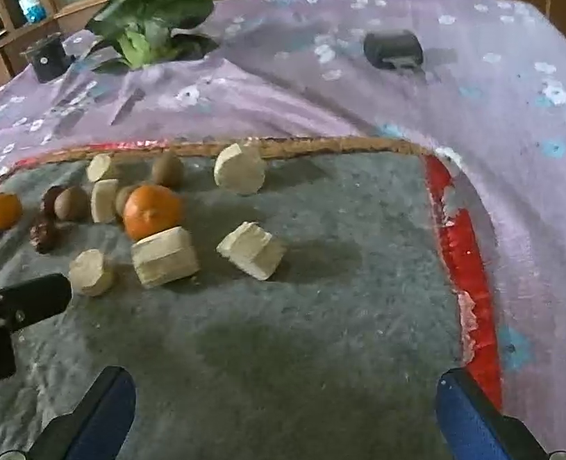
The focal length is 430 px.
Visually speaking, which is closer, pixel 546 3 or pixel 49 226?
pixel 49 226

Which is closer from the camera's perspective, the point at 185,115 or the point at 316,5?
the point at 185,115

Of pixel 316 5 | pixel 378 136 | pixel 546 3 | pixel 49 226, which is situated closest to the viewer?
pixel 49 226

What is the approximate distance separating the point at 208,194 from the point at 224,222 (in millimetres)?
31

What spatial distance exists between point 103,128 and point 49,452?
35.9 centimetres

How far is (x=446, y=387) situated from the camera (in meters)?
0.10

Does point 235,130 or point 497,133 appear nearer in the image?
point 497,133

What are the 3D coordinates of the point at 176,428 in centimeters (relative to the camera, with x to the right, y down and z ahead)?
(-4.5, 8.3, 16.2)

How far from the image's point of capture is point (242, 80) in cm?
35.3

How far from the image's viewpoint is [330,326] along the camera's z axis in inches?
7.36

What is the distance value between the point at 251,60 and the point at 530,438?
43.9 centimetres

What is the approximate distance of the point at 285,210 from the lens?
246 mm

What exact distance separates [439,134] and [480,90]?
86 mm

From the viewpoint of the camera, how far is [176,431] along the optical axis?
0.16 meters

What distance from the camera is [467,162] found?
252mm

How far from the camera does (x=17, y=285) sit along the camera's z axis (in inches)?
5.89

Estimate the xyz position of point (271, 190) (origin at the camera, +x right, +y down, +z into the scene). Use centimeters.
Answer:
(-0.7, -2.4, 26.1)

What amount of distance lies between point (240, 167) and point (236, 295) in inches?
3.21

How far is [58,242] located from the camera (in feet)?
0.86

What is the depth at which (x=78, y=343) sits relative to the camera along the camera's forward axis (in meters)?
0.20

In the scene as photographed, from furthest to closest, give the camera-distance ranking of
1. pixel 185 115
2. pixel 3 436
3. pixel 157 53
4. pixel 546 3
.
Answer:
pixel 546 3 → pixel 157 53 → pixel 185 115 → pixel 3 436

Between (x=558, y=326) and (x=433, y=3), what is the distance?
0.51 m

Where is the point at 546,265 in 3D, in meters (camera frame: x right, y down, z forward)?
(0.134, 0.016, 0.188)
